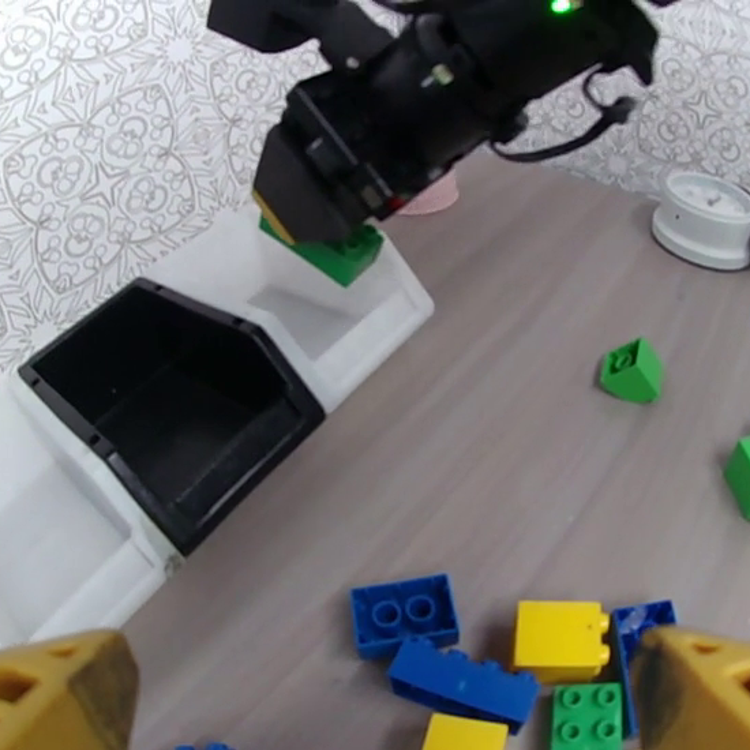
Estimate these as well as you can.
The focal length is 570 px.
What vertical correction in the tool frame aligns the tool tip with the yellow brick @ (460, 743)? Down 0.130 m.
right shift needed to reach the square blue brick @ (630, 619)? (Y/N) Y.
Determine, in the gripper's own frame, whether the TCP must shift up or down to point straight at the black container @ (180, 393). Down.
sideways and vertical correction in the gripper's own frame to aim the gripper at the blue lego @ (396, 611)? Right 0.010 m, down 0.126 m.
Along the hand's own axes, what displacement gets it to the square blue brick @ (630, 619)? Right 0.119 m, down 0.115 m, forward 0.099 m.
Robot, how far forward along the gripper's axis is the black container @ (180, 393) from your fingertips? Around 0.309 m.
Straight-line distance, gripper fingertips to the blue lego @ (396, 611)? Around 0.177 m.
